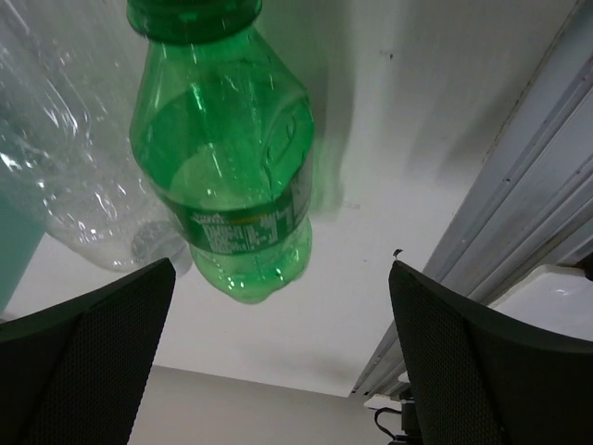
Prompt: What distance is the spot at x=154, y=387 from the camera at?
Response: 95.3 cm

Prompt: In this image, is the spot at x=522, y=33 over 20 cm away from the camera?
Response: No

Prompt: Which is the more faraway one, the spot at x=33, y=36 or the spot at x=354, y=320?
Response: The spot at x=354, y=320

Prompt: At what distance from the camera does the spot at x=539, y=84 appear?
Response: 12.5 cm

Prompt: Where along the depth axis is the spot at x=564, y=222, counting from the camera?
Response: 18.8 cm

Prompt: What's the distance between the spot at x=522, y=33 and the spot at x=33, y=36?
Response: 17.5 cm

Prompt: Distance of the spot at x=266, y=323 from the lens?
Response: 42.5 cm

